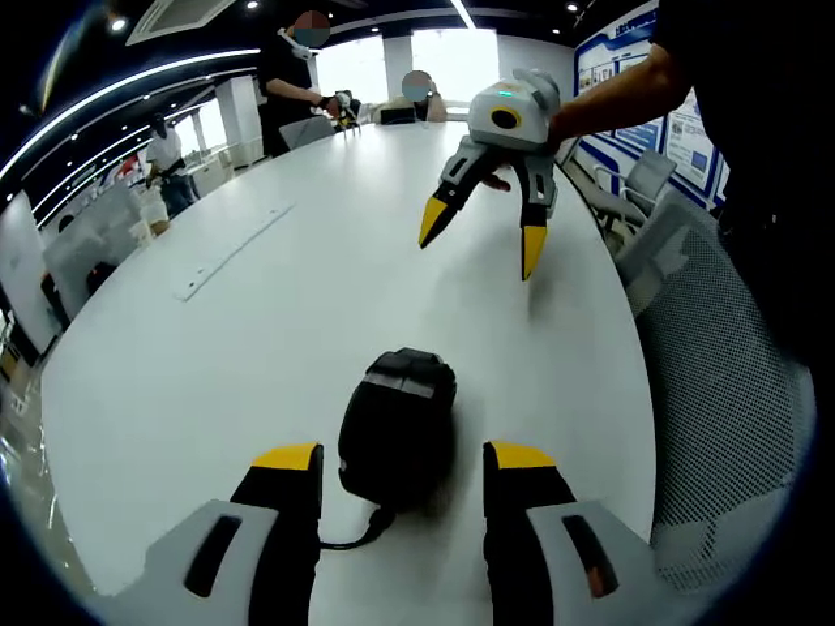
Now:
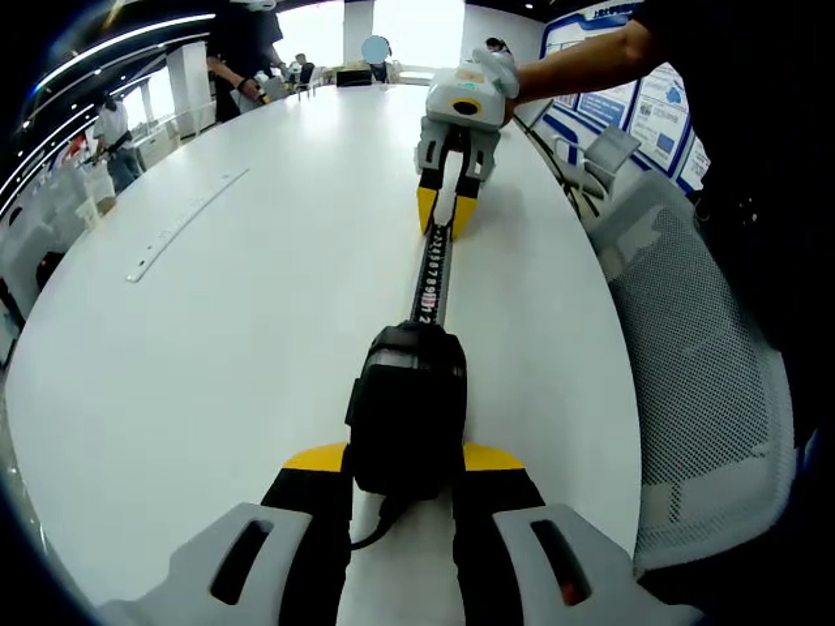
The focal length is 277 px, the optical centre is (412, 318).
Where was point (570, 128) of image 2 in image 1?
[611, 156]
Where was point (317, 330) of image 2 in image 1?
[349, 349]
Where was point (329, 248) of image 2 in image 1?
[367, 278]
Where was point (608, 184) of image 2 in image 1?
[649, 212]
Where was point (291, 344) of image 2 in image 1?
[325, 359]
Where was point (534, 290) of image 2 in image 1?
[555, 318]
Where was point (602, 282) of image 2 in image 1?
[625, 306]
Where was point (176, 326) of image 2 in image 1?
[225, 337]
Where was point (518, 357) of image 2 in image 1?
[533, 382]
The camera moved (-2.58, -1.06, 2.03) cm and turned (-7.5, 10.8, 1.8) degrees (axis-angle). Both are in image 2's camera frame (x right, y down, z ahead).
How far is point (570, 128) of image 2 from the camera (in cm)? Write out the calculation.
Same point in image 1: (611, 156)
Lens distortion: too large to triangulate
Estimated depth ≈ 225.8 cm
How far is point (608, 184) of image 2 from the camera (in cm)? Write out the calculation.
Same point in image 1: (649, 212)
Lens distortion: too large to triangulate
Estimated depth ≈ 144.1 cm
